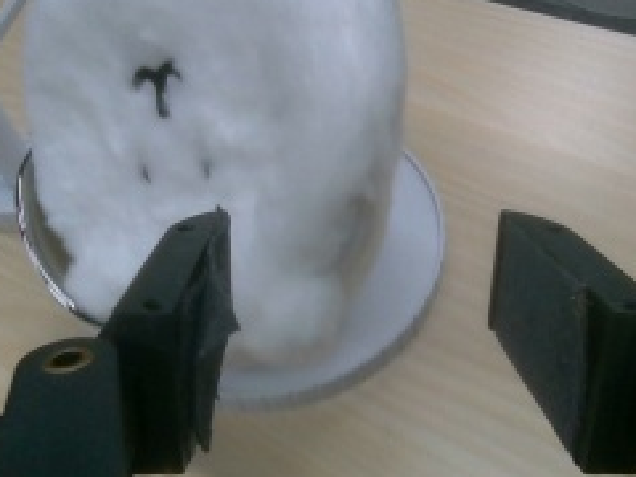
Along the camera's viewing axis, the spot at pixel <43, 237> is 7.8 in out.
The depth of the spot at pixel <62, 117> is 7.5 in.
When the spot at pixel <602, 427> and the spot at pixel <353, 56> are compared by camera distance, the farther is the spot at pixel <353, 56>.
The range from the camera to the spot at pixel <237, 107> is 6.0 in.
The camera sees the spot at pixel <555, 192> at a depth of 11.4 in.
